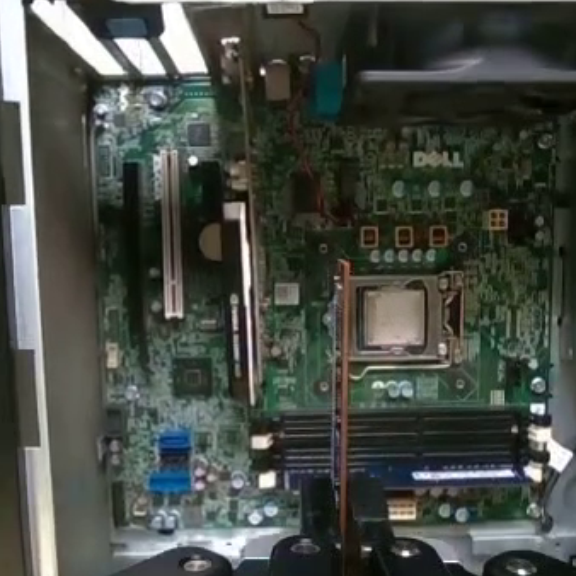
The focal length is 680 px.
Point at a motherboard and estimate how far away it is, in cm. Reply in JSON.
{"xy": [236, 212], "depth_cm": 29.4}
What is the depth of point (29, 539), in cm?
22.0
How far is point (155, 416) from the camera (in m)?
0.373
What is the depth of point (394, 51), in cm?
21.9
